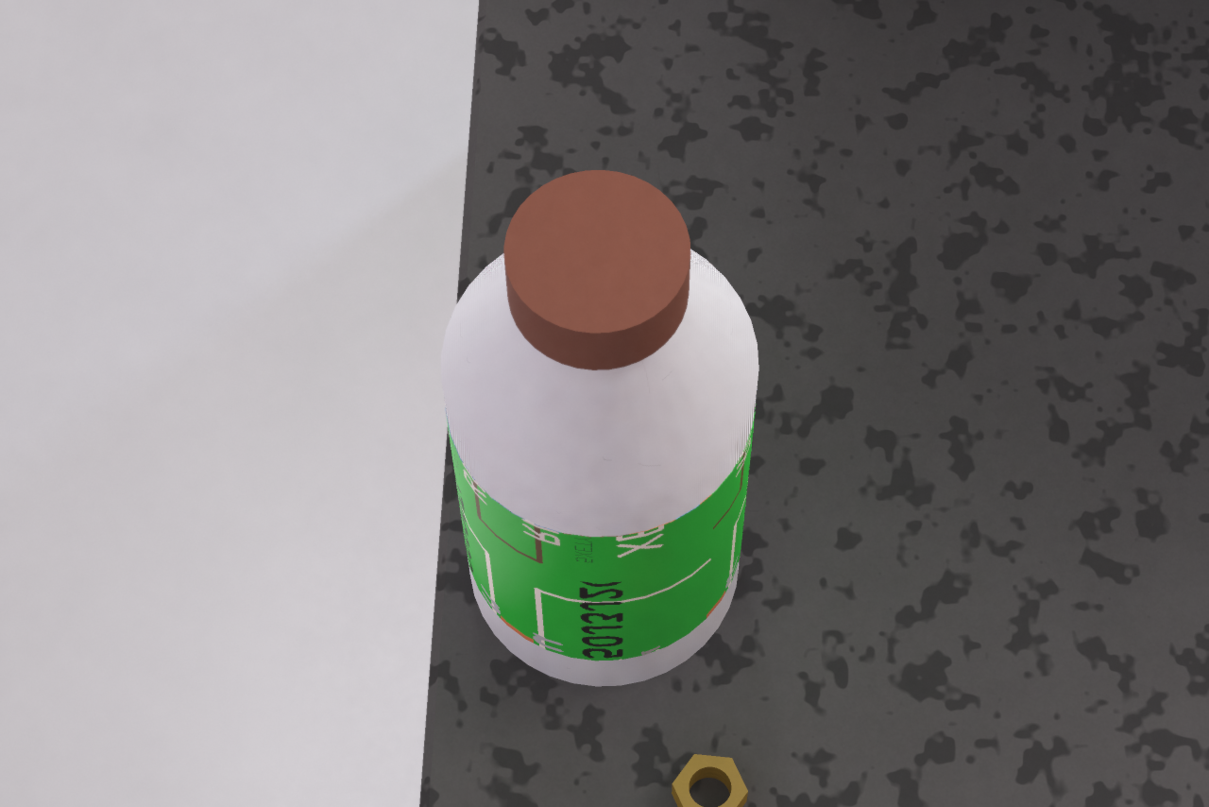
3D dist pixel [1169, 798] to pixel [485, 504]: 15.3 cm
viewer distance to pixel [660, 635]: 49.2 cm
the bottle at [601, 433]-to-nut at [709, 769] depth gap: 7.6 cm
